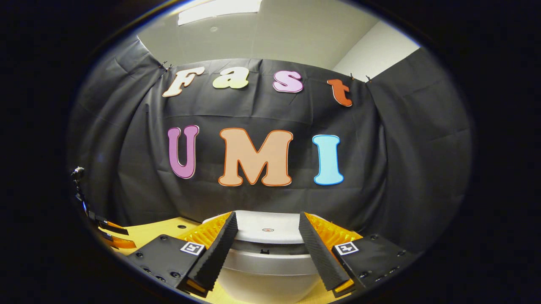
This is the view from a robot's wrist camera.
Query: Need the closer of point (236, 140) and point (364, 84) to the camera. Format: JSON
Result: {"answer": "point (236, 140)"}
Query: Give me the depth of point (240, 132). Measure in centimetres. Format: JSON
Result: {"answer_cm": 60.2}
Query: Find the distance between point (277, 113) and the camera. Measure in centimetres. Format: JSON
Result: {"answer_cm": 64.6}
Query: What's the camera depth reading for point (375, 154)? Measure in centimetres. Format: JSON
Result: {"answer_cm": 64.3}
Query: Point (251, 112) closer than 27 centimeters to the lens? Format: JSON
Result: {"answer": false}
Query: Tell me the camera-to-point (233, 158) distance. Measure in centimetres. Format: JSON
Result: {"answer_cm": 60.0}
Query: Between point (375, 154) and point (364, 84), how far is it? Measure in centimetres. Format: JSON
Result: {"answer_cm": 73.9}
